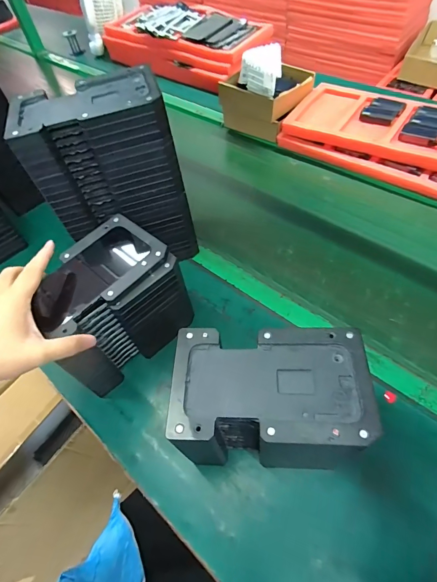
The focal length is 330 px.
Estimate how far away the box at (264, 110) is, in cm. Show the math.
Endpoints: (218, 87), (313, 87)
Physical size ≈ 23.2 cm
Apparent size = 313 - 218 = 95 px
Distance = focal length · physical size / apparent size = 330 · 23.2 / 95 = 80.6 cm
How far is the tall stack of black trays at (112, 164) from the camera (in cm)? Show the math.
Endpoints: (130, 67), (180, 261)
Physical size ≈ 31.4 cm
Apparent size = √((180 - 130)² + (261 - 67)²) = 200 px
Distance = focal length · physical size / apparent size = 330 · 31.4 / 200 = 51.8 cm
